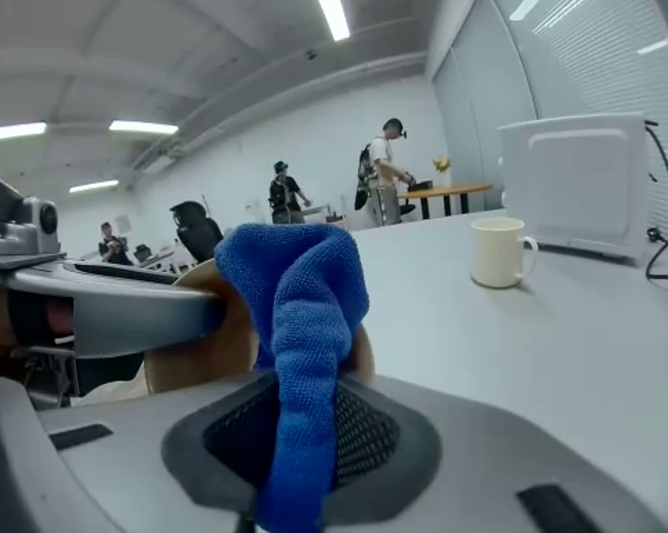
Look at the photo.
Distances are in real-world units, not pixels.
Input: Calculate the distance from the point at [332, 387] to the point at [170, 336]. A rough figure will do.
Output: Around 8 cm
Input: Does the gap between the lens and the point at [190, 141] exceed 670 cm? Yes or no?
Output: No
Input: How far into the scene is the point at [159, 290], counting from the camera? A rough figure will do.
Output: Around 7 cm
Input: In the actual world, the point at [159, 290] is how far from the point at [190, 141]? A rough figure will do.
Output: Around 496 cm
Input: how far between the point at [452, 392] and the point at [393, 151]
A rough figure will do.
Output: Around 368 cm
